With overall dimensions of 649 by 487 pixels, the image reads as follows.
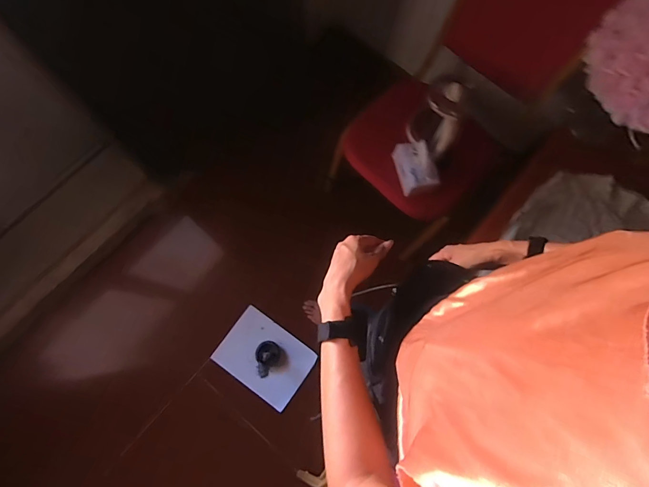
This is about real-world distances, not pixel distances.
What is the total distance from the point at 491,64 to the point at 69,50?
4.359ft

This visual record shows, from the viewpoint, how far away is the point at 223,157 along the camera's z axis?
4.818 ft

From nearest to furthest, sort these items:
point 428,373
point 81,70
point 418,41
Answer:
1. point 428,373
2. point 418,41
3. point 81,70

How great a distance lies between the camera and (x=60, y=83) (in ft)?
3.977

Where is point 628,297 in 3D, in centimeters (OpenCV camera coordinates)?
(17.2, 3.0, 20.3)

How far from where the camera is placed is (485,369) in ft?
0.709

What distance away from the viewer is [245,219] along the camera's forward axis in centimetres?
161.5

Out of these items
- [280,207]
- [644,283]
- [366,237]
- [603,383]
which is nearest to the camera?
[603,383]

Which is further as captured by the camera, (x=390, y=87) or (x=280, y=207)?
(x=280, y=207)

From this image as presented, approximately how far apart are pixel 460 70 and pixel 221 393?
1369 mm

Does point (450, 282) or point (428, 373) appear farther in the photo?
point (450, 282)

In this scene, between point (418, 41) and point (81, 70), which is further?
point (81, 70)

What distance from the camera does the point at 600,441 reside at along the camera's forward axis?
0.141 m

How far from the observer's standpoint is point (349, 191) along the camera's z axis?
1.519 meters

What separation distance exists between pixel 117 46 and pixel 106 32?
48 mm

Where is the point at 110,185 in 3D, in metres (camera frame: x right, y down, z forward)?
(-0.867, -0.234, 1.447)

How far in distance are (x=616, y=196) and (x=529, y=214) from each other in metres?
0.240

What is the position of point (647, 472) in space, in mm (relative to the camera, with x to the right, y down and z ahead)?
(112, 80, 125)

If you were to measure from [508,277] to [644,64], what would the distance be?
63.5 centimetres

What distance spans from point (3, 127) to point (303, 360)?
4.346ft

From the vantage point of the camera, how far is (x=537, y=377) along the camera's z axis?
184mm

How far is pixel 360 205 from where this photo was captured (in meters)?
1.541

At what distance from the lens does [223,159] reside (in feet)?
4.840
